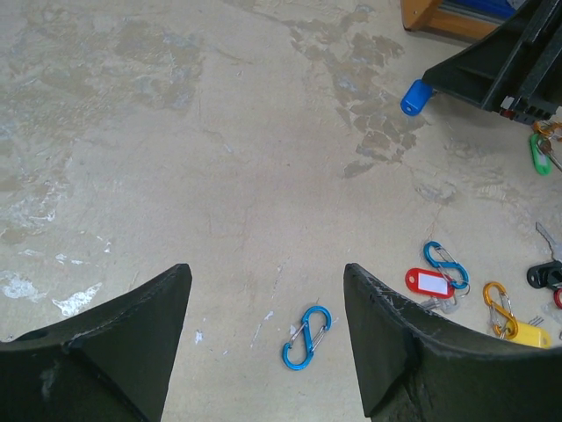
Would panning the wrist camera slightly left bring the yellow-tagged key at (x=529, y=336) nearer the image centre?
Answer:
no
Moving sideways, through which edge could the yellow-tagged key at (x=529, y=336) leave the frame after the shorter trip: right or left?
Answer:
right
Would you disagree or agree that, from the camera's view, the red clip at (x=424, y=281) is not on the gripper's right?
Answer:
disagree
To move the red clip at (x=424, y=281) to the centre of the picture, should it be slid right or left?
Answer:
left
